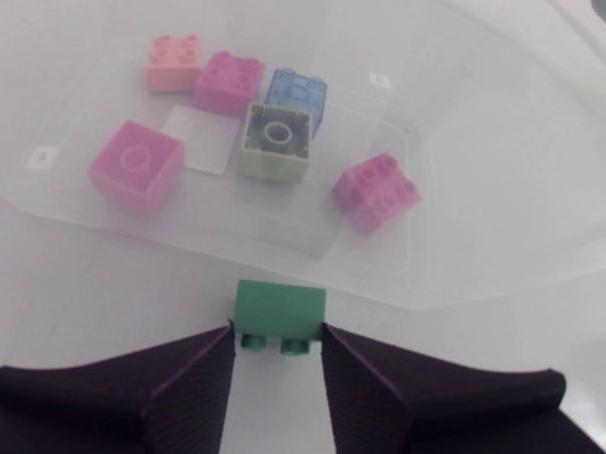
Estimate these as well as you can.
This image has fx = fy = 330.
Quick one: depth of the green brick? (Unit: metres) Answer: It's about 0.112 meters away.
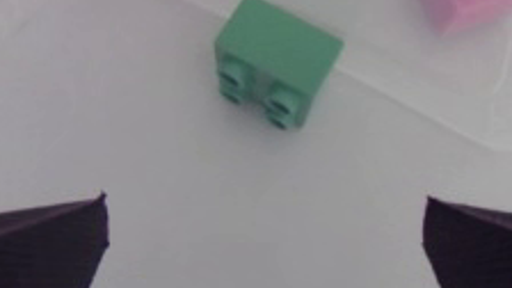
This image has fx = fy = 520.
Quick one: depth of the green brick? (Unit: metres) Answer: It's about 0.142 meters away.
